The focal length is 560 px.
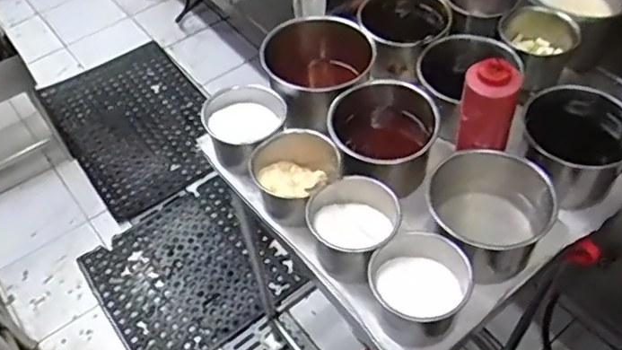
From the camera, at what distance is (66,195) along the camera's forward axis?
1.978 m

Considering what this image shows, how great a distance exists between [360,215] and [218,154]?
0.785ft

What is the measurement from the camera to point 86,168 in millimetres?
2046

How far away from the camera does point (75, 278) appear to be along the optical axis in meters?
1.740

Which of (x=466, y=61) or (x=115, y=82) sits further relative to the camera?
(x=115, y=82)

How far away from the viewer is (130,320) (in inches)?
64.66

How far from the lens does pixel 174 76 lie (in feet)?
7.894

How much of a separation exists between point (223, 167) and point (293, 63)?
0.738 ft

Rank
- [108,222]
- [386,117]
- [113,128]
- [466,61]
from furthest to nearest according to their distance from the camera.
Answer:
[113,128] > [108,222] > [466,61] > [386,117]

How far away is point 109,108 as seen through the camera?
7.538 feet

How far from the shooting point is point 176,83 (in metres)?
2.376

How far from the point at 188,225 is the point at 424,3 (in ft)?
3.726

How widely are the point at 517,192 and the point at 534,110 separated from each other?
0.142 metres

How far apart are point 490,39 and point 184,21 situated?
6.746 feet

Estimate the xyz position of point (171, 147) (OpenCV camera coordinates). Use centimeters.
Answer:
(-51.0, -10.1, 208.8)

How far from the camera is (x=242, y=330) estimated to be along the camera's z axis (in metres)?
1.595

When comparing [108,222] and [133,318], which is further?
[108,222]

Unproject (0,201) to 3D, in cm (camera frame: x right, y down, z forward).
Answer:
(-106.5, 9.1, 197.5)

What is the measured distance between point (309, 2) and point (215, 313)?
90.4cm

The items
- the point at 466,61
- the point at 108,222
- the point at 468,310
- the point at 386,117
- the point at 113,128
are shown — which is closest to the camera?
the point at 468,310

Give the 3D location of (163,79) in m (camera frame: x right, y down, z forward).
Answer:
(-0.621, -0.404, 2.403)

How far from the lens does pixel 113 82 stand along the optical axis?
240.4 centimetres

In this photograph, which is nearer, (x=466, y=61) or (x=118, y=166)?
(x=466, y=61)
